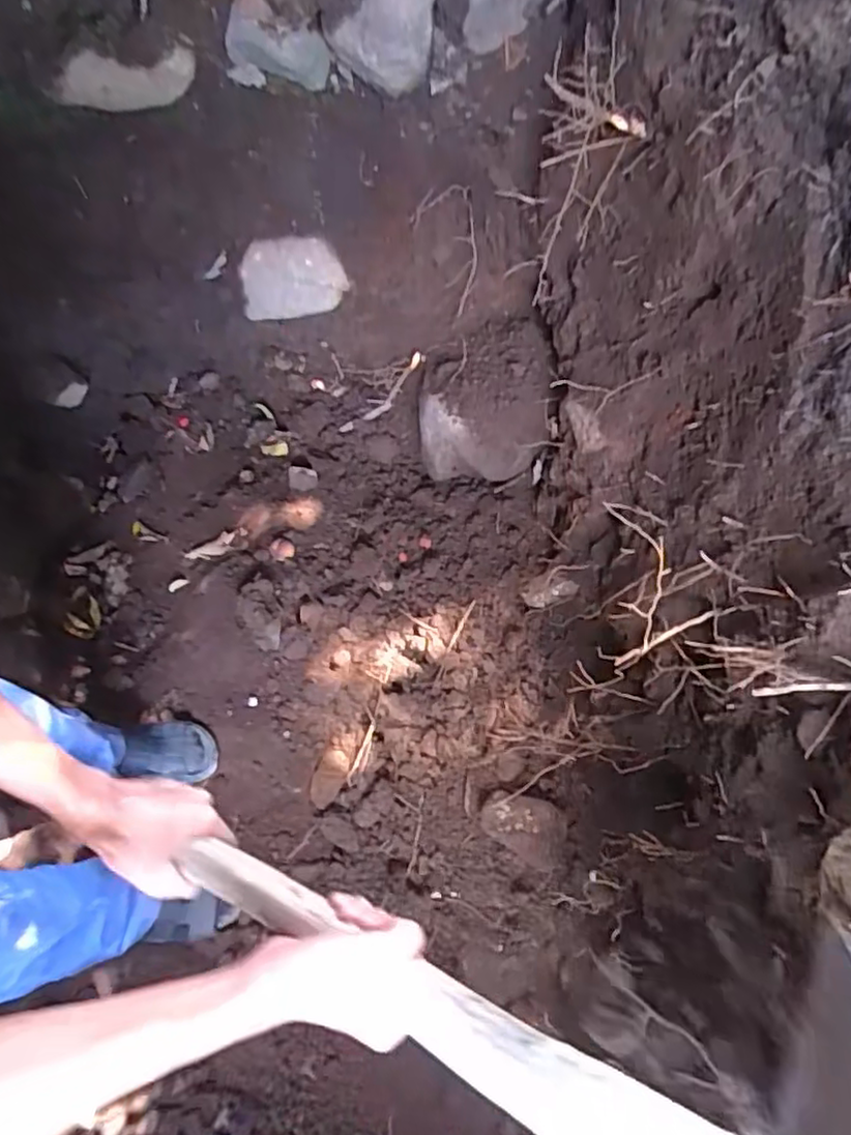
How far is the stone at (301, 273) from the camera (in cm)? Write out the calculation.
Opposite edges: (240, 281), (349, 281)
Real span ≈ 21.4 cm
Span in pixels = 349 − 240 = 109 px
Focal length ≈ 660 px
Distance from the camera = focal length × real span ÷ span in pixels = 660 × 21.4 ÷ 109 = 129.6 cm
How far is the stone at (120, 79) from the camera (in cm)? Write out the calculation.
Opposite edges: (53, 83), (194, 76)
Real span ≈ 19.4 cm
Span in pixels = √((194 − 53)² + (83 − 76)²) = 141 px
Distance from the camera = focal length × real span ÷ span in pixels = 660 × 19.4 ÷ 141 = 90.8 cm
